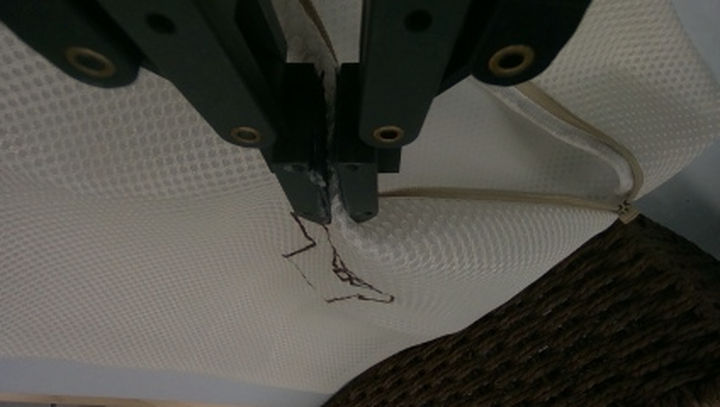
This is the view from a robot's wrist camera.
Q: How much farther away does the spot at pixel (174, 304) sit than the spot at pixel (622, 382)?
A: approximately 0.040 metres
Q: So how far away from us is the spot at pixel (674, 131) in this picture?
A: approximately 0.169 metres
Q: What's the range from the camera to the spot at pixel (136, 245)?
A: approximately 0.194 metres
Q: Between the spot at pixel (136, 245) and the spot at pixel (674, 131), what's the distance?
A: approximately 0.270 metres
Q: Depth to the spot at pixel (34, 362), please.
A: approximately 0.247 metres
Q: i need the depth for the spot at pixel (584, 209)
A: approximately 0.166 metres
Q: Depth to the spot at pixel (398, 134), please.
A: approximately 0.073 metres
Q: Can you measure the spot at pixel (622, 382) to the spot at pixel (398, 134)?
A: approximately 0.200 metres
